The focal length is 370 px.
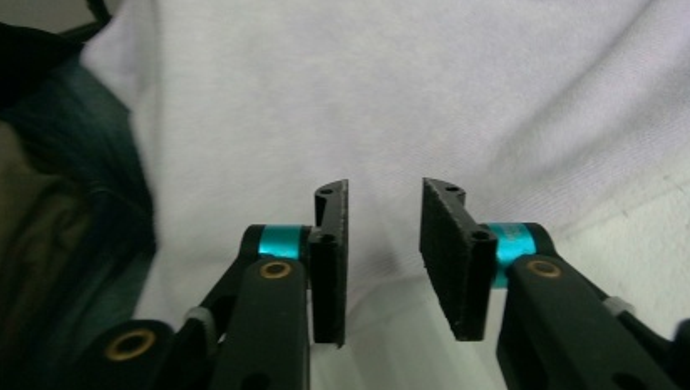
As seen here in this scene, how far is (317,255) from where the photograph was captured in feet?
0.247

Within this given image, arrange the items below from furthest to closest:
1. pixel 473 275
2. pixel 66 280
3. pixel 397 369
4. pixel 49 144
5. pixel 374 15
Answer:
pixel 49 144 > pixel 66 280 > pixel 374 15 > pixel 397 369 > pixel 473 275

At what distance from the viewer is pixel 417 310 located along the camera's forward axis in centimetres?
12.0

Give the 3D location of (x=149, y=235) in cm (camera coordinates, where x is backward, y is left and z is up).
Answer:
(-30.9, 16.6, -3.4)

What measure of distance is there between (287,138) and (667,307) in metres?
0.148

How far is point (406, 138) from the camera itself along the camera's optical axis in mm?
154

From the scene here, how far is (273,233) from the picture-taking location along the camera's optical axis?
0.085 m

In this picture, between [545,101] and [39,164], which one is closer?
[545,101]

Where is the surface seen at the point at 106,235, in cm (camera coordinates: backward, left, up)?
(-28.4, 18.6, -3.1)

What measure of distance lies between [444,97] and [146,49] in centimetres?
17.2

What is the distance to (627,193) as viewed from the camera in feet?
0.425

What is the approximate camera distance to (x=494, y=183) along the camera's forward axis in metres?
0.139

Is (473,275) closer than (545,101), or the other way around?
(473,275)

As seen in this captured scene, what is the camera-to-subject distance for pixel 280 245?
0.082m

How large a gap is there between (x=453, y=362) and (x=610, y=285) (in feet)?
0.188

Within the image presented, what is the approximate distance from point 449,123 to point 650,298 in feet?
0.301

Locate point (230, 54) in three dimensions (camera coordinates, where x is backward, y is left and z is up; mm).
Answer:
(-193, 61, 74)

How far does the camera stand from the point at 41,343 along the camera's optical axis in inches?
9.18

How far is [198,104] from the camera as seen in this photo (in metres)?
0.179

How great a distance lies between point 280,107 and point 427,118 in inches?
2.67

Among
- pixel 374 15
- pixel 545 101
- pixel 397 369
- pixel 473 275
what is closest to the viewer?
pixel 473 275

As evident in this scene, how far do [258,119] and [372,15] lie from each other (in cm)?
8.3

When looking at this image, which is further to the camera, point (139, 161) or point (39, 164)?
point (139, 161)
